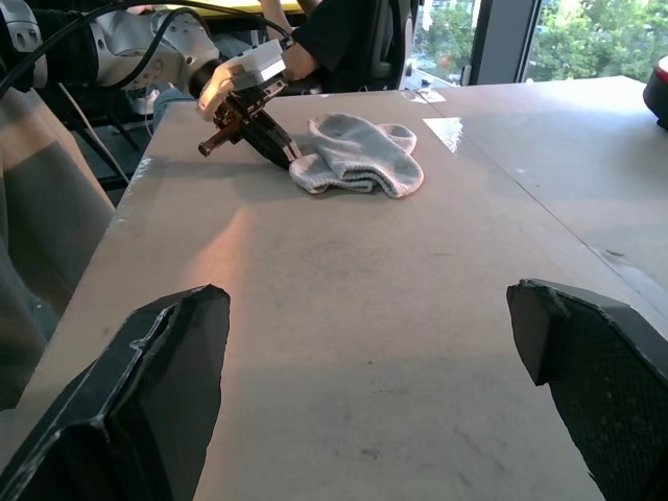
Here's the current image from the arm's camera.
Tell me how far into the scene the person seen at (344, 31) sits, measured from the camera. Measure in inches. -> 35.0
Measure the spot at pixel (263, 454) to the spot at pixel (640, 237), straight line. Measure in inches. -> 12.5
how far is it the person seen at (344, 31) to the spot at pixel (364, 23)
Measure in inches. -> 1.8
